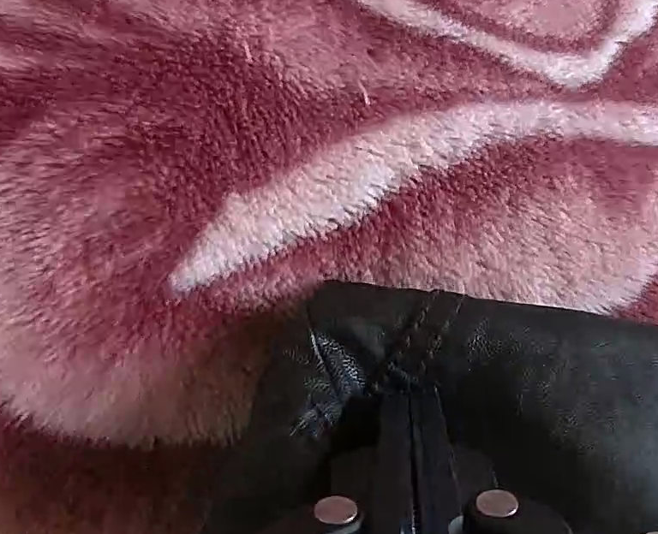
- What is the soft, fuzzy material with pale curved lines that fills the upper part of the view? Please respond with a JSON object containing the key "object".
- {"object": "plush fleece blanket or similar fabric"}
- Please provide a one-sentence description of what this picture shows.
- The picture shows a black, leather-like item with stitched seams against a plush pink and deep-red patterned fabric, with dark parts bearing two round metal discs at the bottom edge.
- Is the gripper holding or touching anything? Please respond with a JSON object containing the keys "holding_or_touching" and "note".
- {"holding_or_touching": "unclear", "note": "Dark parts at the bottom edge, possibly the gripper, overlap a black leather-like item, but contact or a grasp cannot be confirmed."}
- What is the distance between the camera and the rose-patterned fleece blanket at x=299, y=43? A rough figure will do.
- Approximately 0.14 m.
